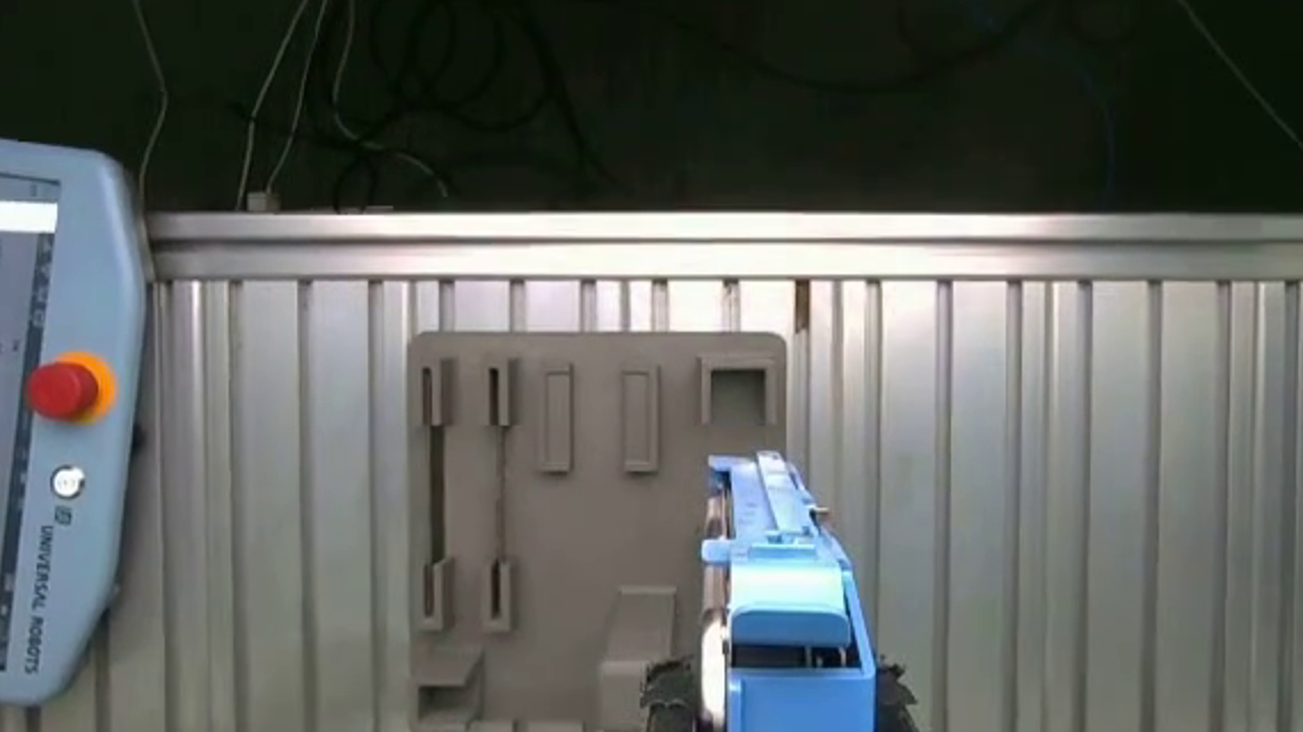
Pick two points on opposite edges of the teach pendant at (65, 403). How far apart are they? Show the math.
Physical size ≈ 28.2 cm
Opposite edges: (65, 149), (65, 685)
Size in the image = 685 − 149 = 536 px
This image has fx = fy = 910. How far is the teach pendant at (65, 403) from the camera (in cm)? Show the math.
Distance = focal length × physical size ÷ size in the image = 910 × 28.2 ÷ 536 = 47.9 cm
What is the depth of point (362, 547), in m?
0.508
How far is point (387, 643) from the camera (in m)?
0.510
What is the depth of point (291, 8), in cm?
133.8
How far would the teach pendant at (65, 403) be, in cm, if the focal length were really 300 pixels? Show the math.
Distance = focal length × physical size ÷ size in the image = 300 × 28.2 ÷ 536 = 15.8 cm
